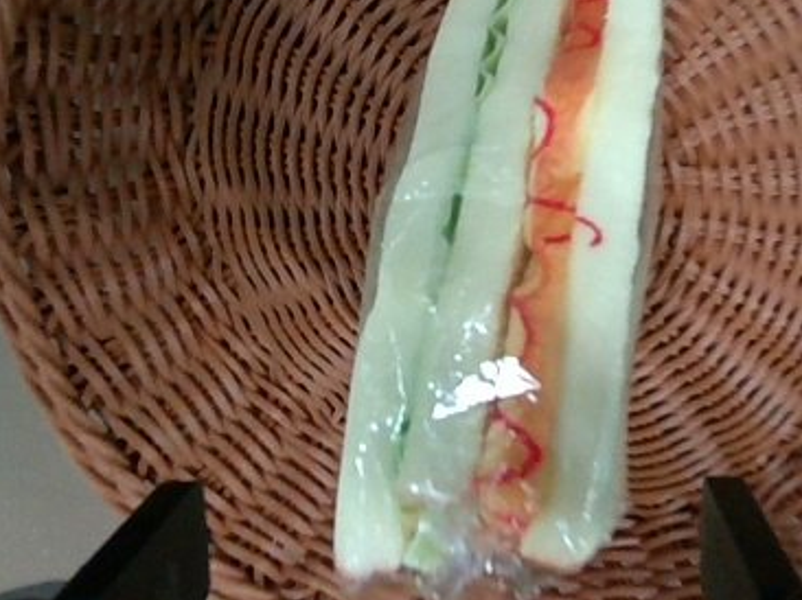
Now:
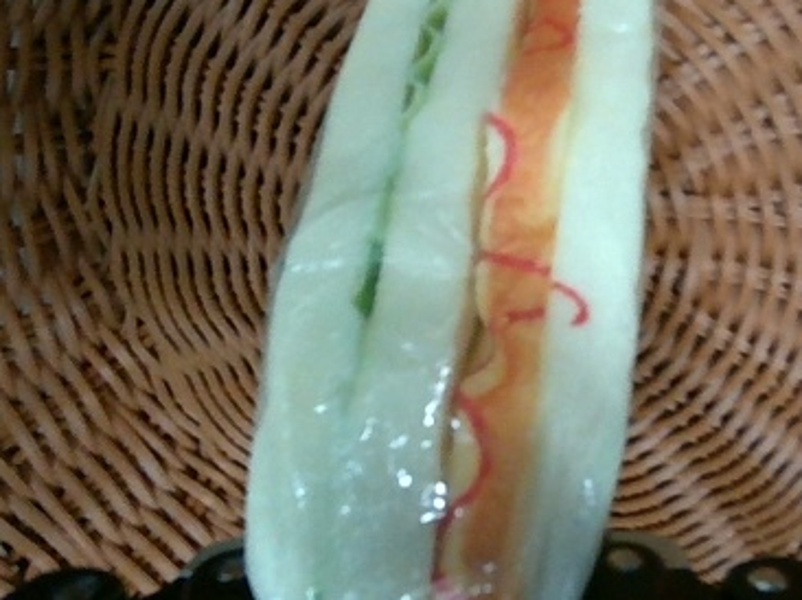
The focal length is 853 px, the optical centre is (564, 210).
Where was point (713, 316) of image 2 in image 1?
[700, 265]
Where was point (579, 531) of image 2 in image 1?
[598, 387]
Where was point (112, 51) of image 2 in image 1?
[214, 39]
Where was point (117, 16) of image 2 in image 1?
[219, 11]
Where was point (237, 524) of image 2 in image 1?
[302, 436]
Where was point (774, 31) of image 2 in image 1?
[754, 37]
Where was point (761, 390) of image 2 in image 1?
[738, 327]
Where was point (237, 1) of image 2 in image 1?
[321, 1]
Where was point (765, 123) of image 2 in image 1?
[746, 110]
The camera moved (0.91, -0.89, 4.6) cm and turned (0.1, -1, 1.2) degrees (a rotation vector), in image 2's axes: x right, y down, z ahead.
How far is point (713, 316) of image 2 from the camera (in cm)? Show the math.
Same point in image 1: (700, 265)
Lens distortion: small
Without the rotation = (700, 265) rotated by (-0.1, 1, -1.2) degrees = (716, 264)
Shift in y = 264 - 316 = -52 px
Pixels from centre = 264 - 210 = 54 px
Depth = (focal length * move down - pixels from centre * move ahead) / shift = (853 * (-0.89) - 54 * 4.6) / (-52) = (-759.17 - 248.4) / (-52) = -1007.57 / (-52) = 19.4 cm
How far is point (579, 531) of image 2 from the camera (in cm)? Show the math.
Same point in image 1: (598, 387)
Lens distortion: small
Without the rotation = (598, 387) rotated by (-0.1, 1, -1.2) degrees = (617, 388)
Shift in y = 388 - 531 = -143 px
Pixels from centre = 388 - 210 = 178 px
Depth = (focal length * move down - pixels from centre * move ahead) / shift = (853 * (-0.89) - 178 * 4.6) / (-143) = (-759.17 - 818.8) / (-143) = -1577.97 / (-143) = 11.0 cm
